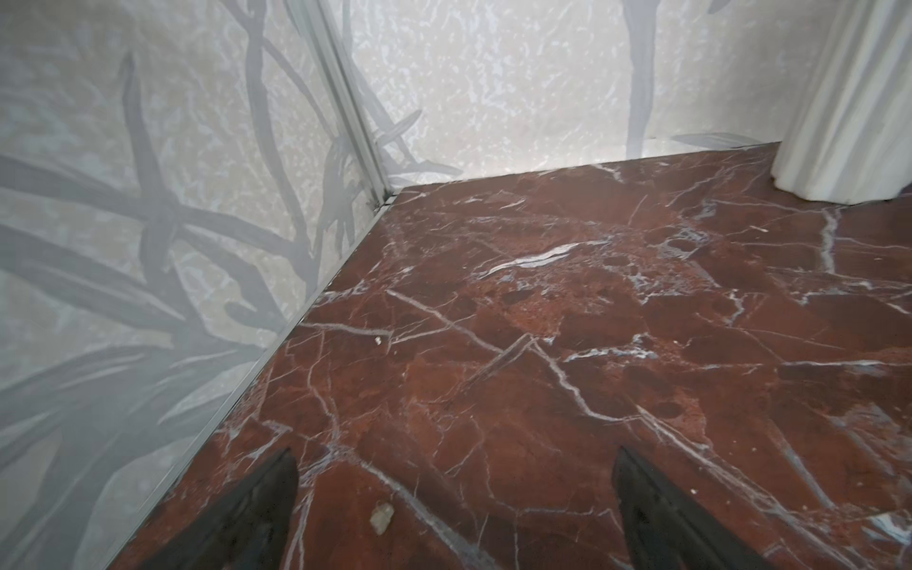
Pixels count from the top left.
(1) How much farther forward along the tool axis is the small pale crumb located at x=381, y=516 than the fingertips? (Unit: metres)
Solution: 0.039 metres.
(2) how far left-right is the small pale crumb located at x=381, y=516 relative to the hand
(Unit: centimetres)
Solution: 3.8 centimetres to the left.
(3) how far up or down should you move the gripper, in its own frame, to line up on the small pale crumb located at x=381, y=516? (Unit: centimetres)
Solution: 9.2 centimetres down.
